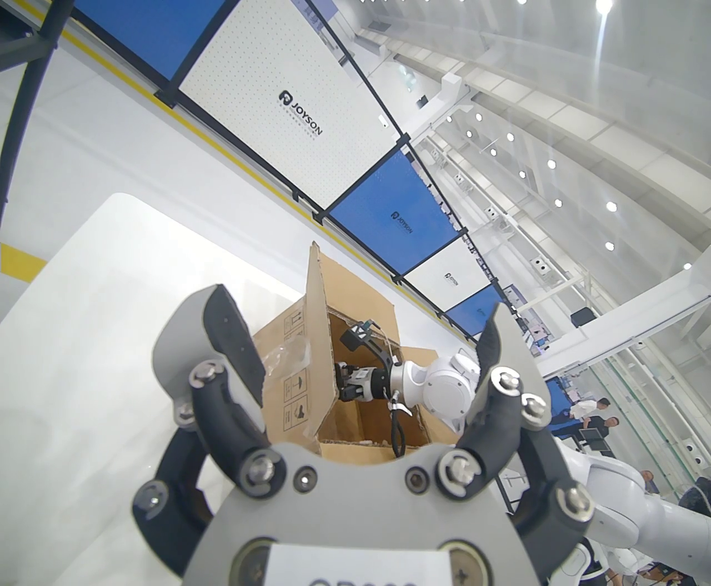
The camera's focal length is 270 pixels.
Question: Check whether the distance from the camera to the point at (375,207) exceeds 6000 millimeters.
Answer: No

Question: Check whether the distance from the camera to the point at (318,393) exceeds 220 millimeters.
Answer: Yes

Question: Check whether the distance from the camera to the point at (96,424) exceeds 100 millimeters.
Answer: Yes

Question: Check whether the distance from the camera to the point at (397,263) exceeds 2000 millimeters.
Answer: Yes

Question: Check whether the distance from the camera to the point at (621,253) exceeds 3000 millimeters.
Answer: Yes

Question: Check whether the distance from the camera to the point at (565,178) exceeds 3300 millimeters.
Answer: Yes

